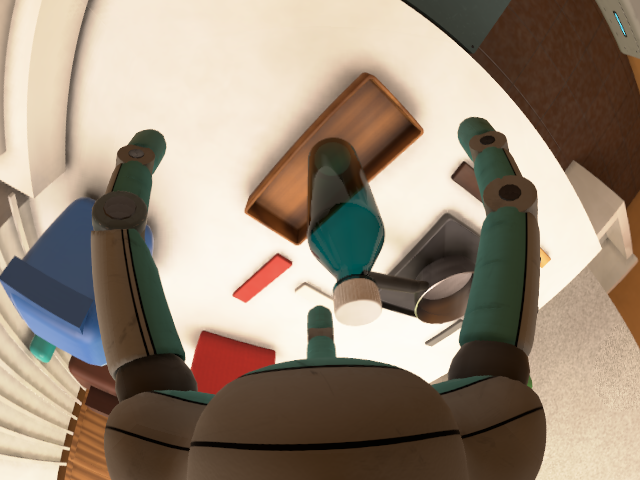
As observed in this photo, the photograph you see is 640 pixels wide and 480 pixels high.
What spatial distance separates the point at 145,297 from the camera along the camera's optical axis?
0.063 meters

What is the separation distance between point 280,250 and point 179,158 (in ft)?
0.666

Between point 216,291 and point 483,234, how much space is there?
0.481 metres

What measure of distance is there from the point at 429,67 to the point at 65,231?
0.503m

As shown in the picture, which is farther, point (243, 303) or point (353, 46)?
point (243, 303)

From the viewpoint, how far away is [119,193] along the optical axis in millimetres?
81

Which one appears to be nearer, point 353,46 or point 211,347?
point 353,46

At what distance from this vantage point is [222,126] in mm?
290

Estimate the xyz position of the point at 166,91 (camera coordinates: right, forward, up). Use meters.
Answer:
(-0.182, 0.253, 0.176)

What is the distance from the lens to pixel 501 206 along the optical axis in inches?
3.10

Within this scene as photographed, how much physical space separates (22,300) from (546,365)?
196.3 cm

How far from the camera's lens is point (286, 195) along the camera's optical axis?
351 millimetres

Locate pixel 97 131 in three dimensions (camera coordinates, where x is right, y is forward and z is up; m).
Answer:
(-0.310, 0.268, 0.151)

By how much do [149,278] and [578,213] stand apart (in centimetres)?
67.2

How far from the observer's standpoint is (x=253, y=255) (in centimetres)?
42.3

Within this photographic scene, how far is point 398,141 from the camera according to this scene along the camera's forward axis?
0.973 feet

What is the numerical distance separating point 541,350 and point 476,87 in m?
1.622

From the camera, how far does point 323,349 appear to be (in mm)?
181

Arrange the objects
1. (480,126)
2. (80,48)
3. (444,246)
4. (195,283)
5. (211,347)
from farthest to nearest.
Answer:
(211,347)
(195,283)
(444,246)
(80,48)
(480,126)

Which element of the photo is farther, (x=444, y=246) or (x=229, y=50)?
(x=444, y=246)

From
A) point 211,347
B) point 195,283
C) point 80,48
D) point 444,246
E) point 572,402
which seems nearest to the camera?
point 80,48

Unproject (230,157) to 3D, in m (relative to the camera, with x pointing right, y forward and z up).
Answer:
(-0.112, 0.316, 0.103)

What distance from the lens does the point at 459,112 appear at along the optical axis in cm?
28.2
